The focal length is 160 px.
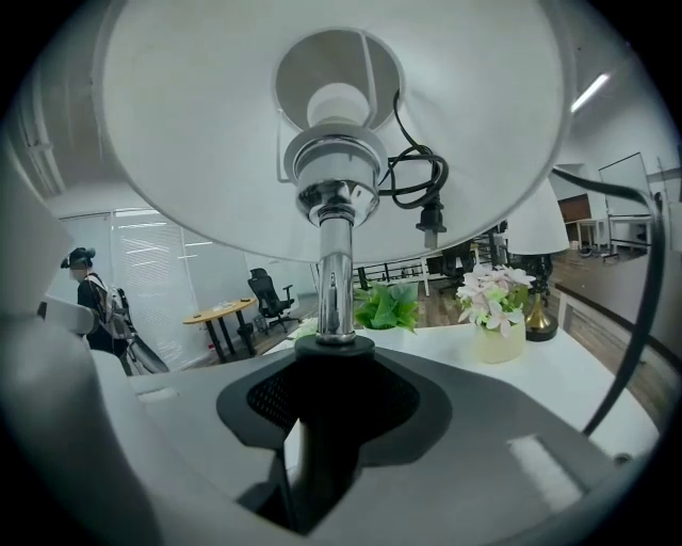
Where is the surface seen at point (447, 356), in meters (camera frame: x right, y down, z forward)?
(0.243, 0.202, 0.300)

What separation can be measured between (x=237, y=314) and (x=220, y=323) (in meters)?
0.40

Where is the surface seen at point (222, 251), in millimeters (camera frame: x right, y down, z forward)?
(-2090, -302, 2476)

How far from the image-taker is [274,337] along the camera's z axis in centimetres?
228.1

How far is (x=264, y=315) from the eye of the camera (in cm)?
245.4

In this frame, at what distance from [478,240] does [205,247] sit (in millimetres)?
5134

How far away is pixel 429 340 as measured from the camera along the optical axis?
0.38m

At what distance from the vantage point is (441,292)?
256.5cm

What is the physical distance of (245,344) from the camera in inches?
82.06

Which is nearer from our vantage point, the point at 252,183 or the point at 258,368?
the point at 258,368

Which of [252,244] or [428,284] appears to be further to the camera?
[428,284]

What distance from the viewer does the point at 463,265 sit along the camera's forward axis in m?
2.07

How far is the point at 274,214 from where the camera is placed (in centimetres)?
13.1

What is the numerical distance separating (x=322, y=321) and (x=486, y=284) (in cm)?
31.8

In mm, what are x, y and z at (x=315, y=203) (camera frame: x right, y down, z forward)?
(-14, -37, 86)

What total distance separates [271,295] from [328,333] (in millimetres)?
2646

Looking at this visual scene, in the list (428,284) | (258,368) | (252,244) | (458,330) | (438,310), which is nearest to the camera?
(258,368)

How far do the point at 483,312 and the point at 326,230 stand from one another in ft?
0.95

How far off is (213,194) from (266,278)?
2.56 m

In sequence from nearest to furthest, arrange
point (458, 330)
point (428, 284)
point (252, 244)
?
point (252, 244), point (458, 330), point (428, 284)

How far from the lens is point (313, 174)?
80 mm

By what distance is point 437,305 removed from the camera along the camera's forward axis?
2.15 metres
